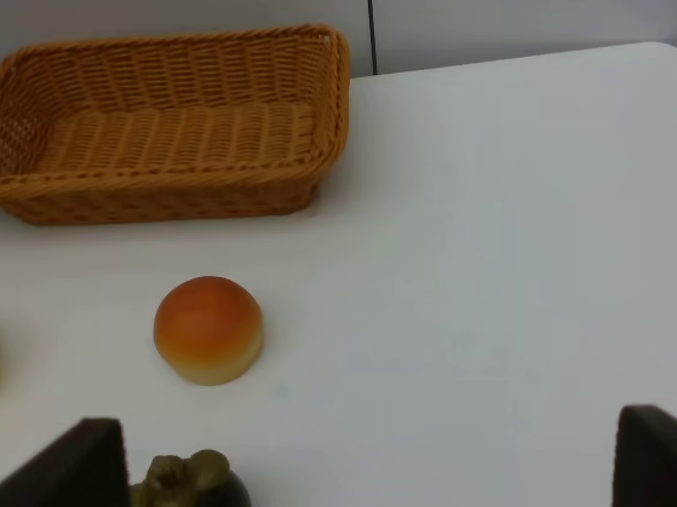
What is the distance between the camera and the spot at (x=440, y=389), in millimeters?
Looks like 438 millimeters.

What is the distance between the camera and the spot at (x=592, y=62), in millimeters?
Looks like 665 millimeters.

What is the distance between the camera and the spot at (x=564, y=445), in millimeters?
Looks like 404 millimeters.

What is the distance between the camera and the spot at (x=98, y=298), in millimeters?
Looks like 520 millimeters.

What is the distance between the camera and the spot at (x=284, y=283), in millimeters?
Looks like 512 millimeters.

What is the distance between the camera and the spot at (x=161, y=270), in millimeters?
Looks like 533 millimeters.

